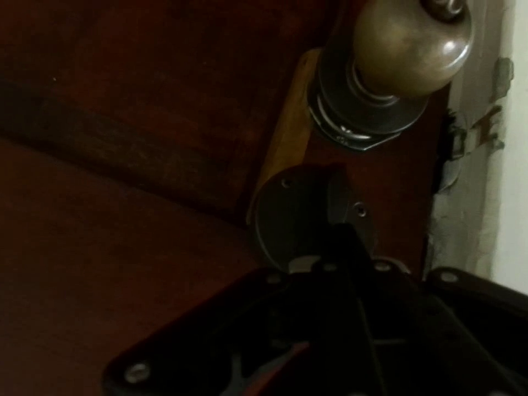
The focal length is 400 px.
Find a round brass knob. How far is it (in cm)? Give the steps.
Location: (412, 37)
Edges: (353, 48), (471, 48)
Size in pixels = 471 - 353 = 118 px
True size ≈ 5.1 cm
Distance = focal length × true size / size in pixels = 400 × 5.1 / 118 = 17.3 cm
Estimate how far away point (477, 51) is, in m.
0.257
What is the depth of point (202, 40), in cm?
24.3
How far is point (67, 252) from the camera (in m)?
0.173
